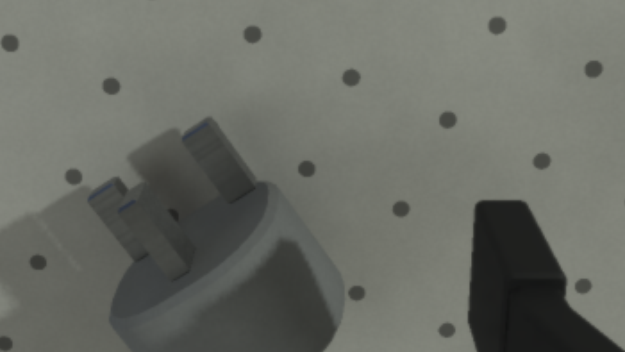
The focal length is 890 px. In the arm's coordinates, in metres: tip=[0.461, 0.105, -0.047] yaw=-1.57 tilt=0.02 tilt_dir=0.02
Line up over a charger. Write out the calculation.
Charger: at (220, 276)
Where the gripper would land: (208, 160)
Offset right in the picture: about 0.005 m
Offset up in the picture: about -0.010 m
Picture right, in the arm's axes = (cos(yaw), sin(yaw)) = (cos(-1.57), sin(-1.57)) = (0.001, -1.000)
Picture up, in the arm's axes = (-sin(yaw), cos(yaw)) = (1.000, 0.001)
Move = offset right * picture right + offset up * picture up = 0.005 * (0.001, -1.000) + (-0.010) * (1.000, 0.001) = (-0.010, -0.005) m
New position = tip + move = (0.461, 0.105) + (-0.010, -0.005) = (0.451, 0.100) m
Distance to move = sqrt((-0.010)^2 + (-0.005)^2) = 0.011 m
Lined up before moving (within 0.02 m)? 0.011 < 0.02, so yes
